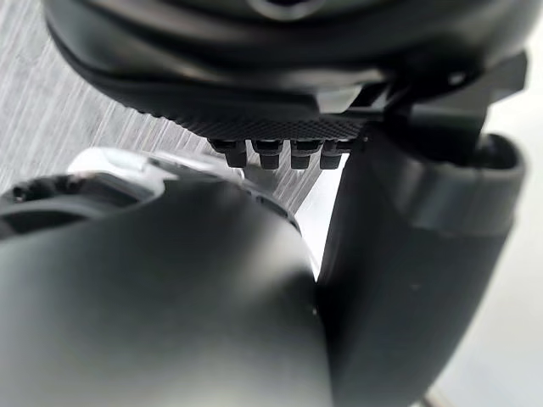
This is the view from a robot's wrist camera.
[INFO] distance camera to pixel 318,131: 7.5cm
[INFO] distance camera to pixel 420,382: 6.5cm
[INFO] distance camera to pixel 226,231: 8.3cm
